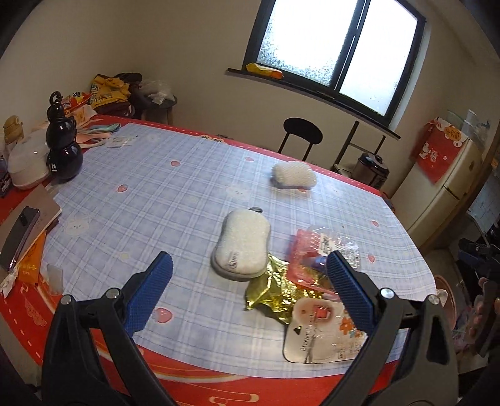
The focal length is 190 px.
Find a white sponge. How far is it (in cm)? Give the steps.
Location: (294, 174)
Edges: (294, 161), (294, 187)
Size in pixels = 187 − 161 = 26 px
True size ≈ 7.3 cm
Depth = focal length × true size ÷ size in pixels = 190 × 7.3 ÷ 26 = 53.3 cm
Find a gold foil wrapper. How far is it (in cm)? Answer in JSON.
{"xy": [271, 289], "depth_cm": 27.2}
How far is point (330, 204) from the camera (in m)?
0.520
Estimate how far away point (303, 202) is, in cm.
49.1
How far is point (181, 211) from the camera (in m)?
0.370
